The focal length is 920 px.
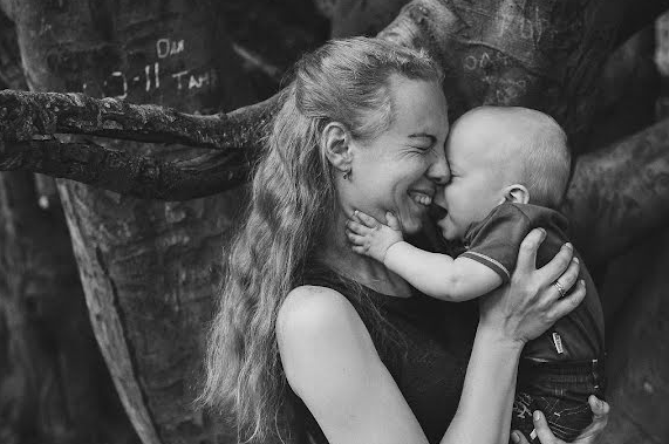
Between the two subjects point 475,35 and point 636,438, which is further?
point 636,438

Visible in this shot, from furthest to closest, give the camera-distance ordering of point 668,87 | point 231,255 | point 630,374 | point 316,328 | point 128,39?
point 668,87
point 630,374
point 128,39
point 231,255
point 316,328

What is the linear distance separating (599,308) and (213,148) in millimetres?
1023

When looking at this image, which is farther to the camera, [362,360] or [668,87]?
[668,87]

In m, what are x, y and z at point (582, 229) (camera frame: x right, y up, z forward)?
(0.89, -0.03, 3.30)

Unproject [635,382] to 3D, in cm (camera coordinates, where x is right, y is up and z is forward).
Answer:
(105, -56, 319)

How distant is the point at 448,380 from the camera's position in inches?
79.3

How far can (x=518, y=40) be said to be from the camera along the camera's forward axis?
2344mm

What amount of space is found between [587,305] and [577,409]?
26 centimetres

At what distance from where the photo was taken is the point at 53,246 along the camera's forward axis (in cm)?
641

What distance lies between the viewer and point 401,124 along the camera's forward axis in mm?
1995

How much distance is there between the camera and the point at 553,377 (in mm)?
2110

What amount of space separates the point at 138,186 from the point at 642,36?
9.97 ft

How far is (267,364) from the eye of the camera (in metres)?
2.08

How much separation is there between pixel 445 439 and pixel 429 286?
12.6 inches

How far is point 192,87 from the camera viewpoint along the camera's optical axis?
111 inches

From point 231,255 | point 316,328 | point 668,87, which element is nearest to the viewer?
point 316,328

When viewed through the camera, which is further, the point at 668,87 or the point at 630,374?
the point at 668,87

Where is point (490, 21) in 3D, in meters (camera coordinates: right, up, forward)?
(0.40, 0.52, 2.36)

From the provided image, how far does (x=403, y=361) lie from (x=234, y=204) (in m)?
1.13

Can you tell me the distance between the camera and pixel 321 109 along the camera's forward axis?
2.02 meters

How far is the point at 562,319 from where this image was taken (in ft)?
6.99

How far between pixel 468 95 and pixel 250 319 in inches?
32.5
